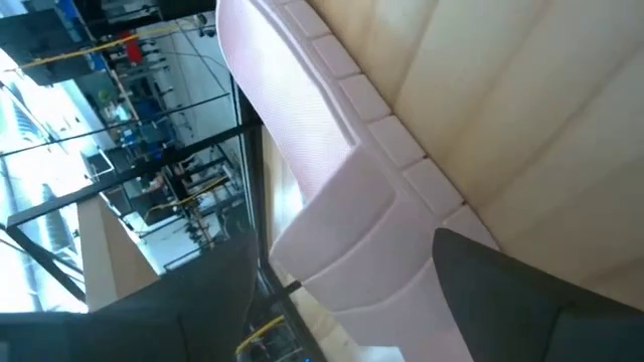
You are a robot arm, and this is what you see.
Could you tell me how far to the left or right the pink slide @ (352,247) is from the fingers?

Right: 3 mm.

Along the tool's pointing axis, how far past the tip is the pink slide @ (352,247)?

19 mm.

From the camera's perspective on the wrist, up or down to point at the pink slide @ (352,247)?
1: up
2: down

2

